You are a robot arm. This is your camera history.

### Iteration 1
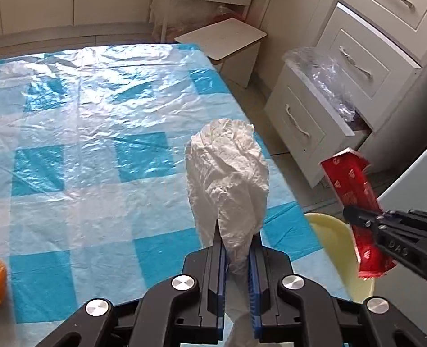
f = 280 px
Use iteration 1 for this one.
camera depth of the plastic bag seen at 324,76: 0.678m

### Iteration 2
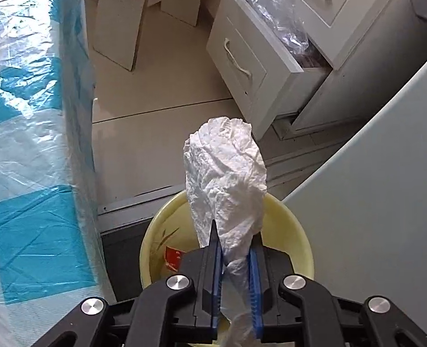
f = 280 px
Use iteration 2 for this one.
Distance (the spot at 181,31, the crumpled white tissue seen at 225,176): 0.928m
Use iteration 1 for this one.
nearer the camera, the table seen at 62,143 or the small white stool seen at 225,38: the table
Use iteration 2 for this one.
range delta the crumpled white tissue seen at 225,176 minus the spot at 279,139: -0.649m
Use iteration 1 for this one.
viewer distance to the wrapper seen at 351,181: 0.259m
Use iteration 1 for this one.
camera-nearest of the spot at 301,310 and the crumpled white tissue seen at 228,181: the spot at 301,310
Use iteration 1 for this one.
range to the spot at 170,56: 0.383m
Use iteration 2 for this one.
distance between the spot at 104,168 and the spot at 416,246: 0.609m
